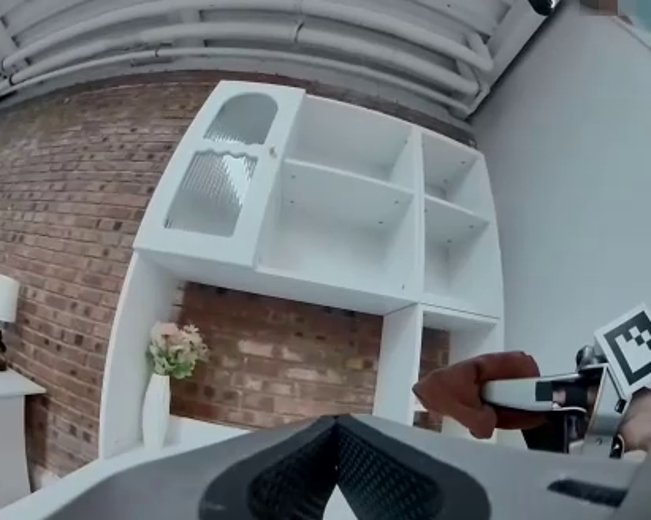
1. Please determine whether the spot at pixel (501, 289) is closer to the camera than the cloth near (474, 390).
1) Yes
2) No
2
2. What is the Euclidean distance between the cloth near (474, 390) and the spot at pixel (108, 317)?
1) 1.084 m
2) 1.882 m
1
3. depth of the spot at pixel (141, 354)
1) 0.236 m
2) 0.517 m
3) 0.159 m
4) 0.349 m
2
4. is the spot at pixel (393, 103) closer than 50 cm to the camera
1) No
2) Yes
1
